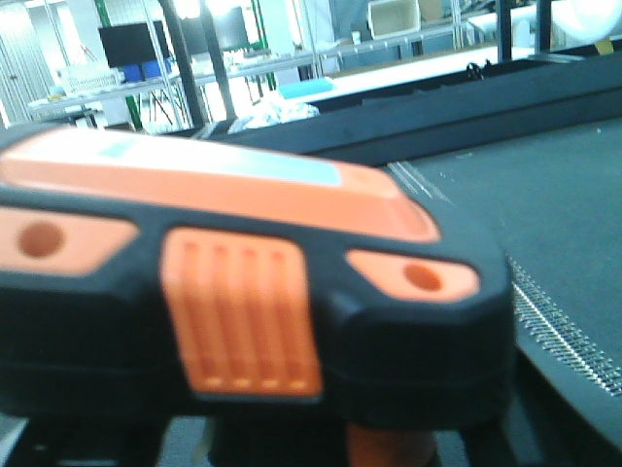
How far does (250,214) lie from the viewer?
0.071 meters

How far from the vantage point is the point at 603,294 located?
32.2cm

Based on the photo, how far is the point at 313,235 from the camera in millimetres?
70

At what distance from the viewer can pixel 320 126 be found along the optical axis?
0.673 metres

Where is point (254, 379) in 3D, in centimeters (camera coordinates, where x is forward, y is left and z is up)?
(6.7, 0.8, -2.3)

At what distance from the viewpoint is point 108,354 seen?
62 mm

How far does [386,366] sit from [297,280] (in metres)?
0.016

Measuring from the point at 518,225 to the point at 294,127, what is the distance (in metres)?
0.345

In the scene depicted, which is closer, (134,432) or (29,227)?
(29,227)

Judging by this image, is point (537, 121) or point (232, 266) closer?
point (232, 266)

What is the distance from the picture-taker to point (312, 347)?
6.5 cm

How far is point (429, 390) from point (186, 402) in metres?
0.034

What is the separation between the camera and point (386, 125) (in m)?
0.675

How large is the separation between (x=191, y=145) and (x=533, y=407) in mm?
77

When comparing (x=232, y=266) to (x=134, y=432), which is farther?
(x=134, y=432)

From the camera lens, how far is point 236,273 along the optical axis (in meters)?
0.063

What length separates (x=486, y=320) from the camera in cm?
6.3

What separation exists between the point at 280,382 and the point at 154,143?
0.159 feet

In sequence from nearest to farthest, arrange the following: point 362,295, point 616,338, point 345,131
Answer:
point 362,295 → point 616,338 → point 345,131

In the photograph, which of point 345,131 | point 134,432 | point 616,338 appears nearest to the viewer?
point 134,432

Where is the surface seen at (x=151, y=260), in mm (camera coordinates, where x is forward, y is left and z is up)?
(63, 20, -5)

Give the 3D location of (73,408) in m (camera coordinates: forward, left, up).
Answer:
(0.066, 0.032, -0.026)
